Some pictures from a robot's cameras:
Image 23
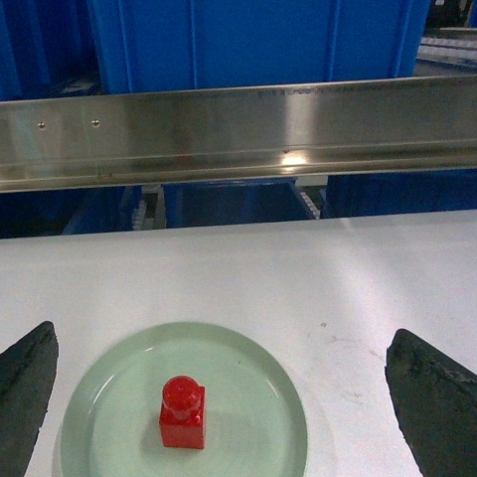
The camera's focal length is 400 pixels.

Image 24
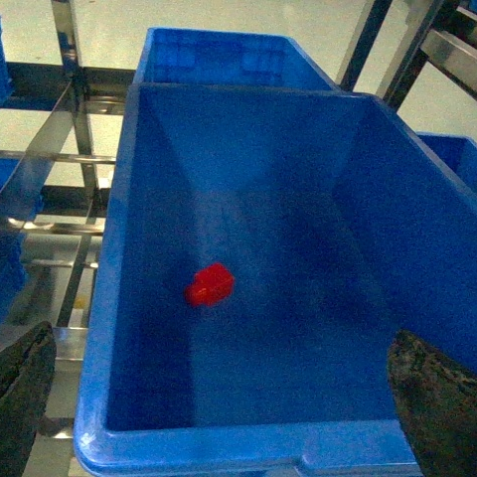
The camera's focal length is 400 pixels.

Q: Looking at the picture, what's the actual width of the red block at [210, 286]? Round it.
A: 4 cm
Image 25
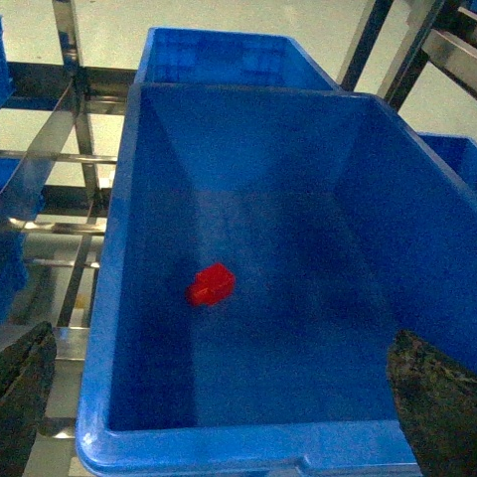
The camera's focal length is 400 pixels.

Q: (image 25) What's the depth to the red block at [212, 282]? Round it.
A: 47 cm
